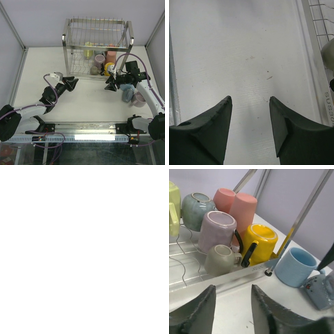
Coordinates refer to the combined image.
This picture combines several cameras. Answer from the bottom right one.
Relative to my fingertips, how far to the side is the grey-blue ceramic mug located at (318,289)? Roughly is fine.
23 cm right, approximately.

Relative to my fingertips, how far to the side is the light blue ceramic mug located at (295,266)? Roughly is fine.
17 cm right, approximately.

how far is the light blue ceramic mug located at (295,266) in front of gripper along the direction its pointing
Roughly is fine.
21 cm along the approach axis.

